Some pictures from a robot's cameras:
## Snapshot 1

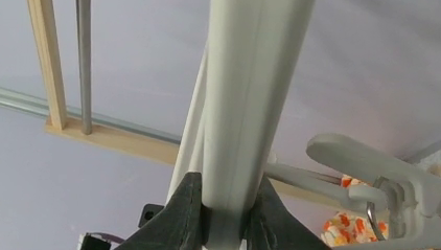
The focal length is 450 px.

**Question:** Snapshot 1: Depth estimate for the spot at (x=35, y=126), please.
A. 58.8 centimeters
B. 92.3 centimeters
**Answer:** B

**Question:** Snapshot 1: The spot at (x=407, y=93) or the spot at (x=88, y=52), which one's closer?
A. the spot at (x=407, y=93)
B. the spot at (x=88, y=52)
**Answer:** B

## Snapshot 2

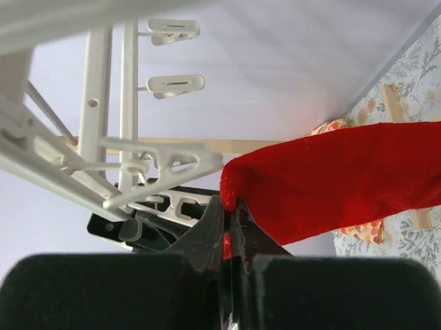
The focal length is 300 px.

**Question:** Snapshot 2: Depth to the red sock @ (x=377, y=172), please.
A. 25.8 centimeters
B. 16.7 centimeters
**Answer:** B

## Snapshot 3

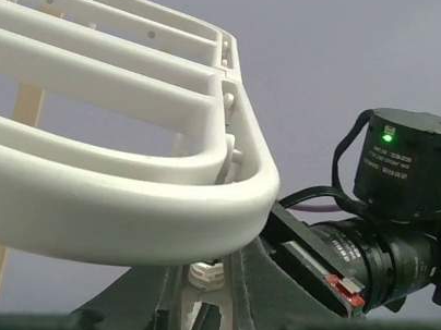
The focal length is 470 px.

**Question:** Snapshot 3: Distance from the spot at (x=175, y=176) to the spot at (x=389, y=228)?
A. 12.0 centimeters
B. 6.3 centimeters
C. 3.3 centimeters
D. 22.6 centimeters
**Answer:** D

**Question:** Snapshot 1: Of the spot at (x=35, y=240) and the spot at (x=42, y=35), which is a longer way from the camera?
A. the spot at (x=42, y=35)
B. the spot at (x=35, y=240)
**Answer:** B

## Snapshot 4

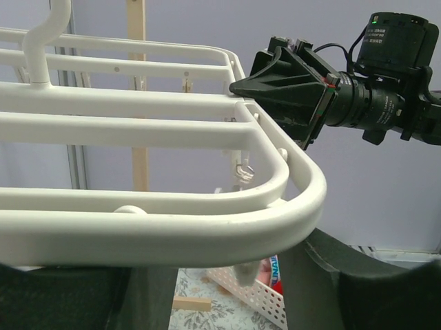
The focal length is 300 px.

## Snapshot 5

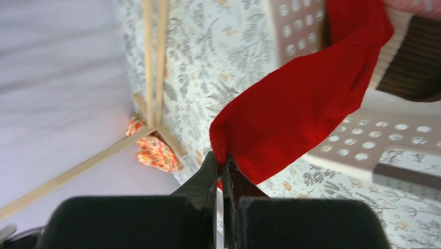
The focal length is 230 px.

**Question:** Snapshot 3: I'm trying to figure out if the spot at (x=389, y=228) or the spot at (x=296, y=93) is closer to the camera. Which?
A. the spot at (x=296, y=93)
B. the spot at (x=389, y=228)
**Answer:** B

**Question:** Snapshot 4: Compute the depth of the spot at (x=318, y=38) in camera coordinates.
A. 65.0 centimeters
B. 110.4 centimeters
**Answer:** A

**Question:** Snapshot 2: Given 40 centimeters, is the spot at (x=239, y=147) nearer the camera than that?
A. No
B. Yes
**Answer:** A

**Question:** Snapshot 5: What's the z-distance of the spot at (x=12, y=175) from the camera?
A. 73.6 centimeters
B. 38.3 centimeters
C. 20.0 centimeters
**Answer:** A

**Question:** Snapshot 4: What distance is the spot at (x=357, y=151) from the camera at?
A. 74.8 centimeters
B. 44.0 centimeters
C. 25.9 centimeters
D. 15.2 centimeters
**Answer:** A

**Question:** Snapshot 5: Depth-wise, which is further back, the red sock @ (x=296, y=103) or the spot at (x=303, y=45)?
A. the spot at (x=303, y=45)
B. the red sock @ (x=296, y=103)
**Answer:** A

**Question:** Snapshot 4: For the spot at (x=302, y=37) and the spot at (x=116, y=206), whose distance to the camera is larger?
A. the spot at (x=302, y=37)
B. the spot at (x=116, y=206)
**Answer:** A

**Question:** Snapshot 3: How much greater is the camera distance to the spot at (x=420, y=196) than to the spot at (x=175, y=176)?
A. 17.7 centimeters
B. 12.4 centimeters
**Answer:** A

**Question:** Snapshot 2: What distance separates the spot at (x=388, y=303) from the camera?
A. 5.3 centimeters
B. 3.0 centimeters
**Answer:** B

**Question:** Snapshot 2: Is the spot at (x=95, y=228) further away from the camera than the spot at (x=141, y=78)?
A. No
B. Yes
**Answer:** A

